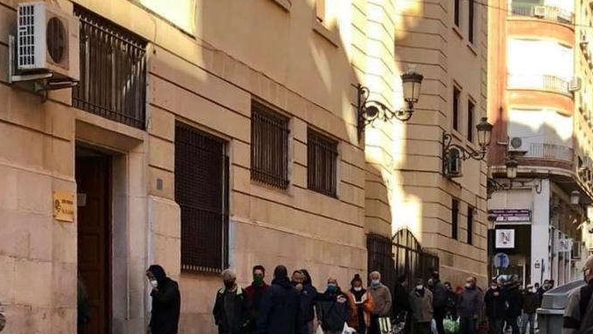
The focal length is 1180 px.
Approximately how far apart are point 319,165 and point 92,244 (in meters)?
8.28

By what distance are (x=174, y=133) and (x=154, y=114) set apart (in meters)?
0.87

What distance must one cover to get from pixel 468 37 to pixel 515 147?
1258 cm

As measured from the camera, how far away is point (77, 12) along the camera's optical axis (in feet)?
45.3

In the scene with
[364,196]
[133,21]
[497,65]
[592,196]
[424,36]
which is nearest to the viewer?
[133,21]

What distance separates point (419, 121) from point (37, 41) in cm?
2004

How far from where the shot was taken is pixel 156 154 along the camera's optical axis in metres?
15.8

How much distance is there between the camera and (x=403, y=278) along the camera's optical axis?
25.8m

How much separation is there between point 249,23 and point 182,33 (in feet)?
8.83

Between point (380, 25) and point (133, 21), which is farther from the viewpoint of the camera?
point (380, 25)

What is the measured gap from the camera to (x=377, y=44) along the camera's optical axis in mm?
27815

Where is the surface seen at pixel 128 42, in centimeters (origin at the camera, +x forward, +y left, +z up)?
(1515, 216, 160)

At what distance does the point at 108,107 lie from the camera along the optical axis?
48.2 feet

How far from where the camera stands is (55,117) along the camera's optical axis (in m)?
13.2

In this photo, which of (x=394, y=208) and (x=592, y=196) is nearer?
(x=394, y=208)

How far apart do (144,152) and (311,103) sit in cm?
716

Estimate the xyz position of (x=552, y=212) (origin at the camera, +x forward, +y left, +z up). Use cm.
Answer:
(5076, -1092, -196)

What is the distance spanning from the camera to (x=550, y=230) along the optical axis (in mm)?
50243

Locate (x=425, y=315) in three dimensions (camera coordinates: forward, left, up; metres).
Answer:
(26.77, -2.91, -3.35)

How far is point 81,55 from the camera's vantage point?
1400cm

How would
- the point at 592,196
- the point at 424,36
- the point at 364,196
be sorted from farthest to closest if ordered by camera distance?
1. the point at 592,196
2. the point at 424,36
3. the point at 364,196

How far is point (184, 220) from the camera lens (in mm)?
16893

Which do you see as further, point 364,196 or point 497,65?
point 497,65
